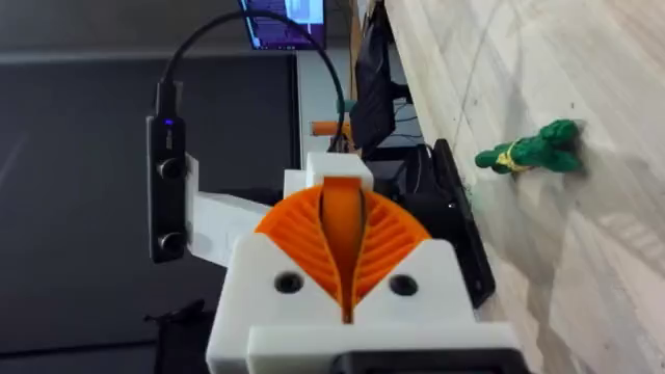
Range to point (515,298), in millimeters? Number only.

330

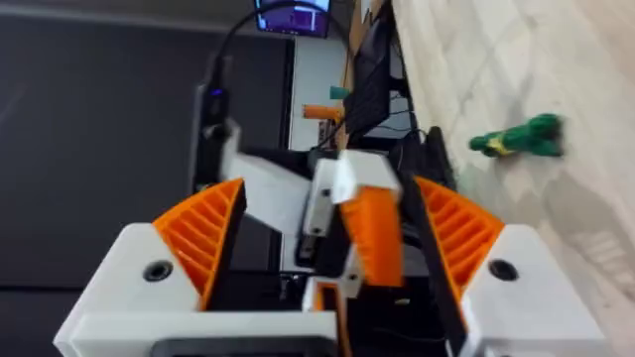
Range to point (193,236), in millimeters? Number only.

136

